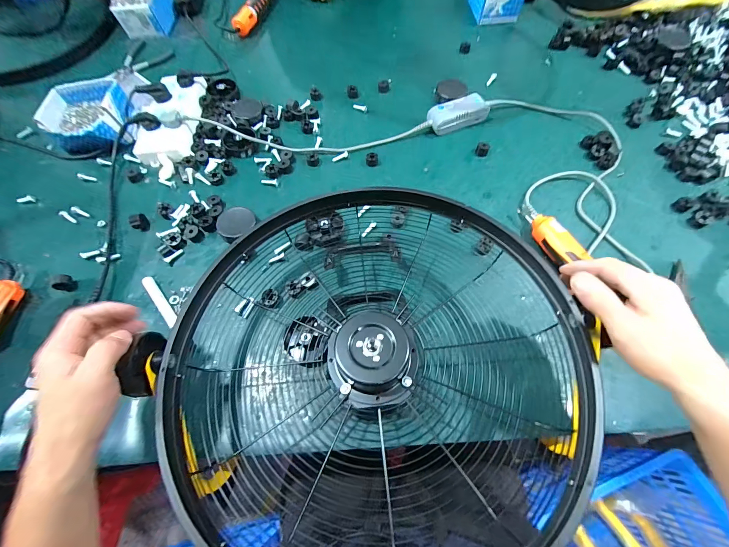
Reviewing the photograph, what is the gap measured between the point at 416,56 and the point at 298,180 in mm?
457

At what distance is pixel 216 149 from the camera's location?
2.038 feet

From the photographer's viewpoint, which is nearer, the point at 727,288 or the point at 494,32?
the point at 727,288

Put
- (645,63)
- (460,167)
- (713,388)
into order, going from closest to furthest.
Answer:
(713,388)
(460,167)
(645,63)

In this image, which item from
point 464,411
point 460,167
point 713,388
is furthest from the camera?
point 460,167

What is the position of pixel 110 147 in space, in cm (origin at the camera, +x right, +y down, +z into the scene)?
(-49.2, -24.3, 60.4)

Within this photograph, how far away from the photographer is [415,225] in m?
0.543

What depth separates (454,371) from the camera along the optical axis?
439 mm

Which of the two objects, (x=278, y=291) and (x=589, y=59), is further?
(x=589, y=59)

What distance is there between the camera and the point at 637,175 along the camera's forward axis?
0.583 m

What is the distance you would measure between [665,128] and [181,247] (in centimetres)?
95.3

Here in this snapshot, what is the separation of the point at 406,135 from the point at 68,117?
0.690 m

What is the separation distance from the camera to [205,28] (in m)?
0.793

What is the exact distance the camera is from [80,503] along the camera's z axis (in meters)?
0.273

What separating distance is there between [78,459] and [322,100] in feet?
2.328

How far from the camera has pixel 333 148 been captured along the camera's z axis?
0.632m

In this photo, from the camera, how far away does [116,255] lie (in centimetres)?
52.2

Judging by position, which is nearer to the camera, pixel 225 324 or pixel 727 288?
pixel 225 324

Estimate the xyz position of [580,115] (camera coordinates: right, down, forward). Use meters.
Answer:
(0.446, -0.326, 0.645)

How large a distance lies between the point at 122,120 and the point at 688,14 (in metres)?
1.305

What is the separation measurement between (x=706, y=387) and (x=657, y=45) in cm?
83.1

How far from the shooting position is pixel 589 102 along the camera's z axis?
666mm

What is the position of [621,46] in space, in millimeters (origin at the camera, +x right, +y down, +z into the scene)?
(595, -525, 722)
